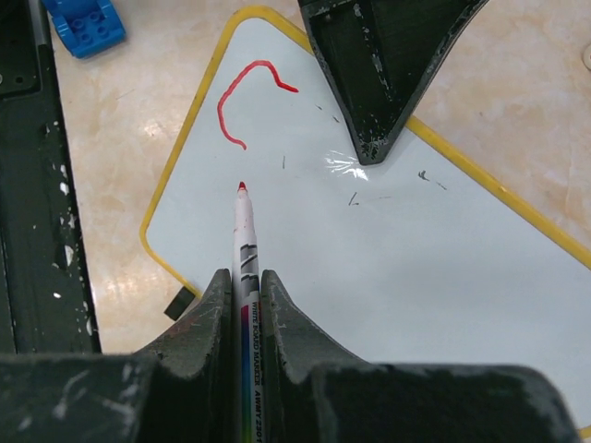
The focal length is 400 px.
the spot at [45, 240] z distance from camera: 33.2 cm
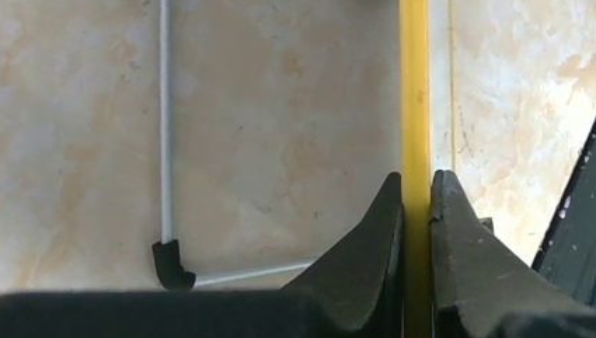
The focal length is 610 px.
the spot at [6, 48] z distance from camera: 25.6 cm
